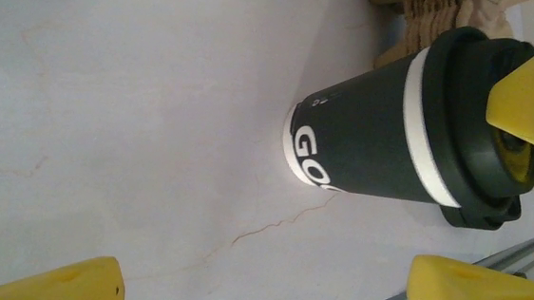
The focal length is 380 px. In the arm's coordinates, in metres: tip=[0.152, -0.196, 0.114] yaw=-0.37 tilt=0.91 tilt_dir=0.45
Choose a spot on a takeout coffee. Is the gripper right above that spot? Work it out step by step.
Takeout coffee: pixel (372, 146)
Where the gripper would land: (117, 242)
Error right in the image ≈ 0.092 m
Error up in the image ≈ 0.043 m
Image right, in the arm's axes = (cos(yaw), sin(yaw)) = (cos(-0.37), sin(-0.37)) = (0.932, -0.362)
Image up, in the arm's axes = (-sin(yaw), cos(yaw)) = (0.362, 0.932)
Move = error right × image right + error up × image up = 0.092 × (0.932, -0.362) + 0.043 × (0.362, 0.932) = (0.101, 0.007) m
New position = tip + move = (0.152, -0.196) + (0.101, 0.007) = (0.253, -0.189) m
Distance to move = √(0.101² + 0.007²) = 0.101 m
Lined up (within 0.02 m)? 0.101 ≥ 0.02, so no
